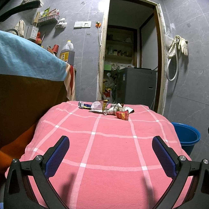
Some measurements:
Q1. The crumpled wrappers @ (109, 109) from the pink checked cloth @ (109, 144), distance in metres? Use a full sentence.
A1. The vector from the crumpled wrappers @ (109, 109) to the pink checked cloth @ (109, 144) has a length of 0.197 meters.

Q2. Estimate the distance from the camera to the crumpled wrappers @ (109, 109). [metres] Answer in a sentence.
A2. The camera's distance to the crumpled wrappers @ (109, 109) comes out to 0.388 meters.

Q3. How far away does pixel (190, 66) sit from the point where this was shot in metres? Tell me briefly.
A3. The camera's distance to pixel (190, 66) comes out to 0.633 meters.

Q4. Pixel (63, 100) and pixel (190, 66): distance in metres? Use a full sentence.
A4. In the real scene, pixel (63, 100) and pixel (190, 66) are separated by 1.138 meters, point to point.

